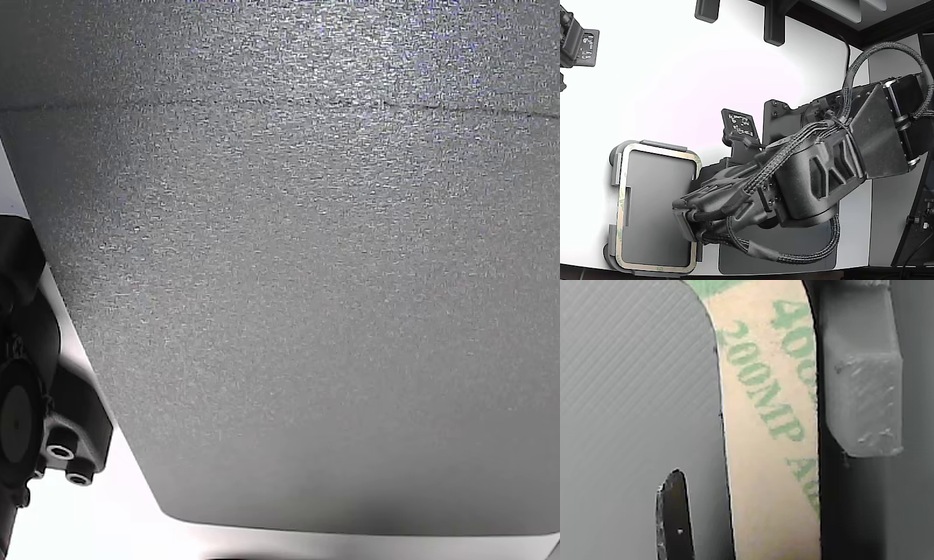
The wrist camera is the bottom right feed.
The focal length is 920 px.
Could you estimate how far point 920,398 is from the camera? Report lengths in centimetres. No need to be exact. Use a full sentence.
From the viewpoint of this photo, point 920,398 is 18 centimetres away.
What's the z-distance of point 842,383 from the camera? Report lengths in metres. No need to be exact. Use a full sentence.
The estimated depth of point 842,383 from the camera is 0.10 metres.
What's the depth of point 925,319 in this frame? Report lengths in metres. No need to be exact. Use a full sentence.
Along the camera's viewing axis, point 925,319 is 0.17 metres out.
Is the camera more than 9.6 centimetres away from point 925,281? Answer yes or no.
Yes
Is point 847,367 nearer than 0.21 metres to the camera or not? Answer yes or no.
Yes
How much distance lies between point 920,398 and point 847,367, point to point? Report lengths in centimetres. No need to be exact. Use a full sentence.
The distance from point 920,398 to point 847,367 is 9 centimetres.
